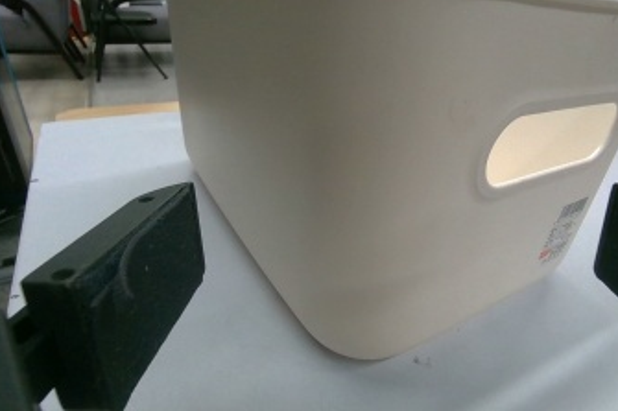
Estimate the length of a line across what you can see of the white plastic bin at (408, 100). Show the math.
Actual span ≈ 24.5 cm
Opposite edges: (194, 164), (607, 164)
Apparent span = 607 - 194 = 413 px
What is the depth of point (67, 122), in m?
0.36
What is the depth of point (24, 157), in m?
1.32
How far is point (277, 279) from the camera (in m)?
0.19
